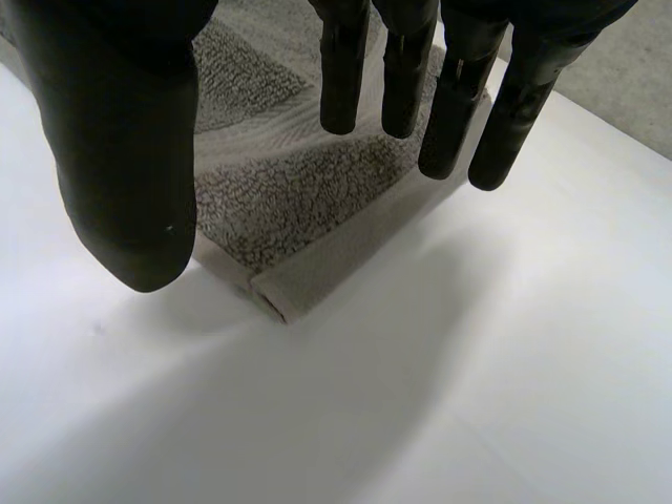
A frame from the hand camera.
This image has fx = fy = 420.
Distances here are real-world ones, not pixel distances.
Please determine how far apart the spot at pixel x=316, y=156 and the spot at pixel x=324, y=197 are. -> 2.2 cm
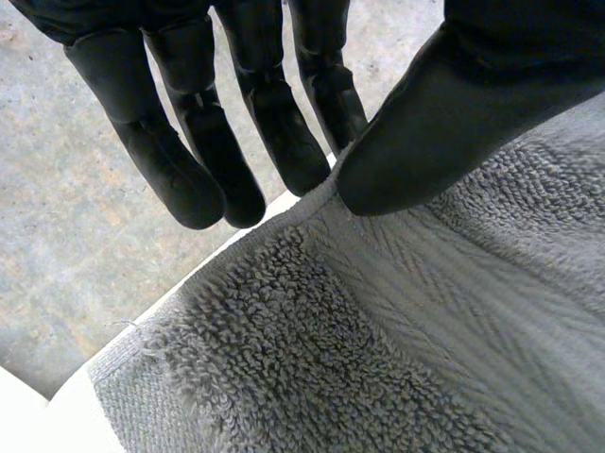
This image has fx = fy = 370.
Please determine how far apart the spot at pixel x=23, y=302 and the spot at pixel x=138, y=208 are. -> 21.1 cm
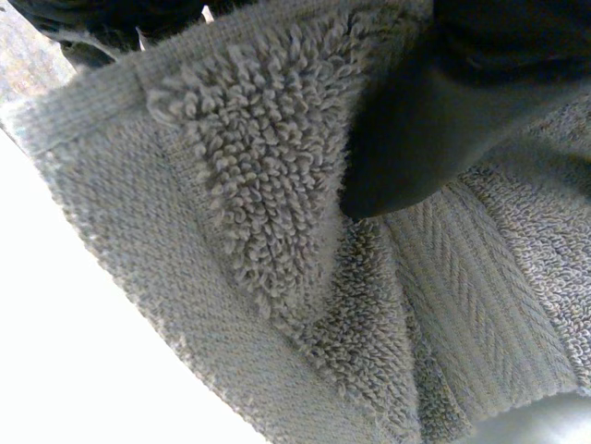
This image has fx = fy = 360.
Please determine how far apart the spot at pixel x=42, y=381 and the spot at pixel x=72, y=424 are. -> 5.8 cm
